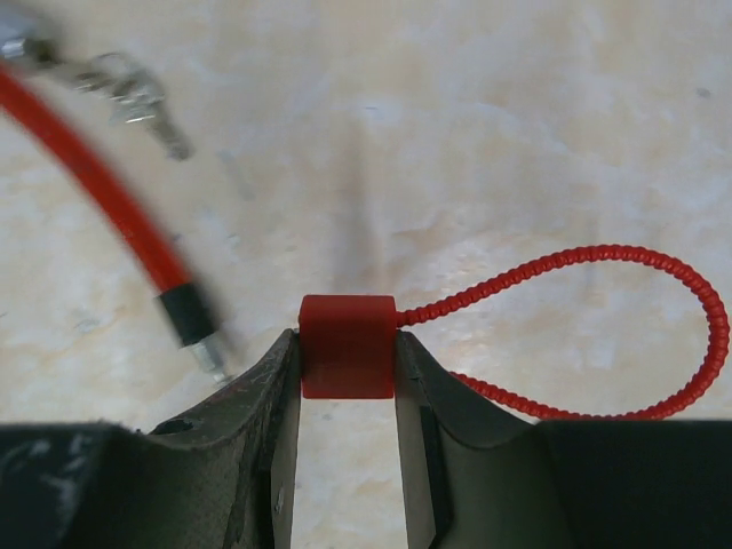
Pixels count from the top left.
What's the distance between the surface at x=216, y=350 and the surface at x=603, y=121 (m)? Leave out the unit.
0.196
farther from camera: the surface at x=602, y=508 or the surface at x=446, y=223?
surface at x=446, y=223
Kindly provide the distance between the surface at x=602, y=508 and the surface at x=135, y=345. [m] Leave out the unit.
0.218
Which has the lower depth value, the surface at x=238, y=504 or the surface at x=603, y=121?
surface at x=238, y=504
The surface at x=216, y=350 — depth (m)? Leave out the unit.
0.200
